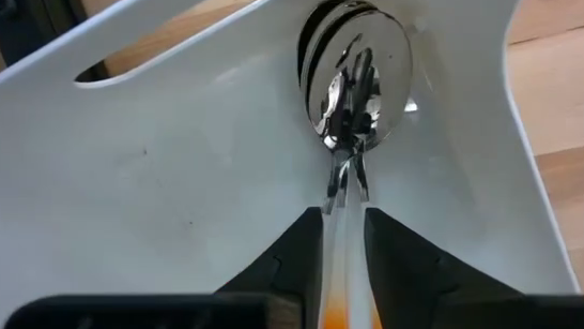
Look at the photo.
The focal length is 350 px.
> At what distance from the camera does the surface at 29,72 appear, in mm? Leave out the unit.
82
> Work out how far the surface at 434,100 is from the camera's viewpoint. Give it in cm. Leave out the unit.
14.1
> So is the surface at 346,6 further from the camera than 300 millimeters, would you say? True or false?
False
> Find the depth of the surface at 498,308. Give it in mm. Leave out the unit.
40
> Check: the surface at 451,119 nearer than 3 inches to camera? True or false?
False
